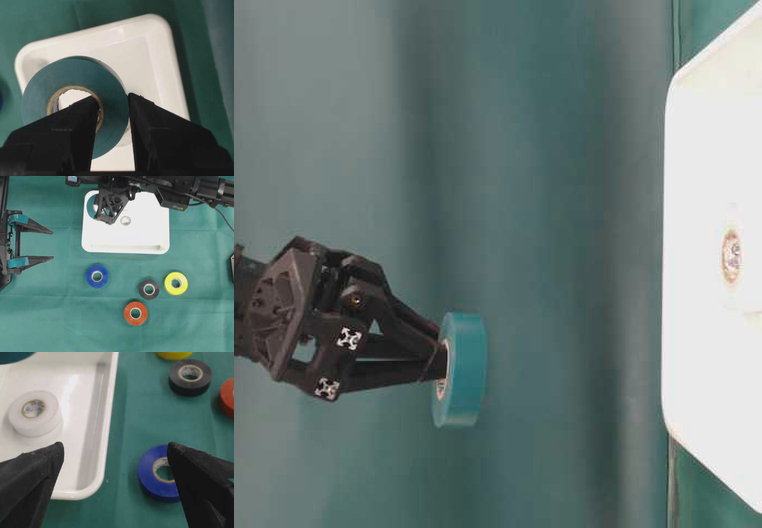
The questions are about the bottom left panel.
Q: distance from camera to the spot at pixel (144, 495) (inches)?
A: 14.8 inches
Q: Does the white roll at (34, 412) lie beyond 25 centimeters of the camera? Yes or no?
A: yes
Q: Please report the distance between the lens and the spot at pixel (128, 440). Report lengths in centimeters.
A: 42.6 centimeters
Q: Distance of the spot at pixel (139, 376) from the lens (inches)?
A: 19.6 inches
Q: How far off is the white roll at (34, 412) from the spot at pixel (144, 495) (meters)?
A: 0.208 meters
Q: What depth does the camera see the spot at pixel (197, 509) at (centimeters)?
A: 13.2 centimeters
